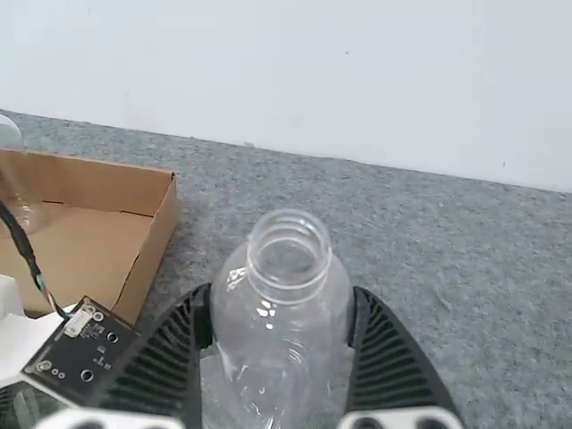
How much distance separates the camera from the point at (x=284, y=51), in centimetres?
Its depth is about 44.4 cm.
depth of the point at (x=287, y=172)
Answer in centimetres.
47.9 cm or so.
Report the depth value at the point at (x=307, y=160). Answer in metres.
Depth: 0.509 m.
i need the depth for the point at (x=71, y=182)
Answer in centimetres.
Approximately 35.7 cm.
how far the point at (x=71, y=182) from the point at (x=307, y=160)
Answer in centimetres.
It comes to 26.4 cm.
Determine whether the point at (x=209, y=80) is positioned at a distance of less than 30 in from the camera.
Yes.
